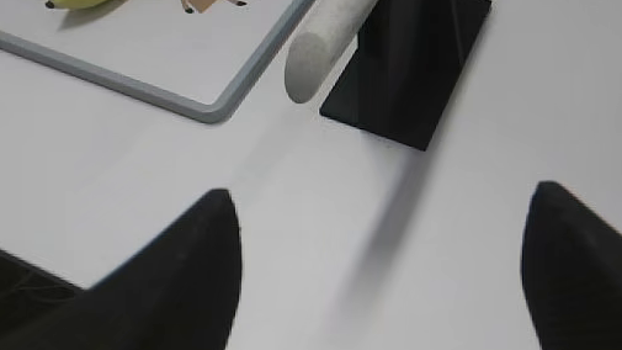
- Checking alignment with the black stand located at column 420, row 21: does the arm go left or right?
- Right
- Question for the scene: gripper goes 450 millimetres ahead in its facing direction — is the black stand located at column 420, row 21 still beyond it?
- No
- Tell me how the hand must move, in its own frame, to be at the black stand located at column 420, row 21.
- Right by 27 millimetres / down by 35 millimetres / forward by 272 millimetres
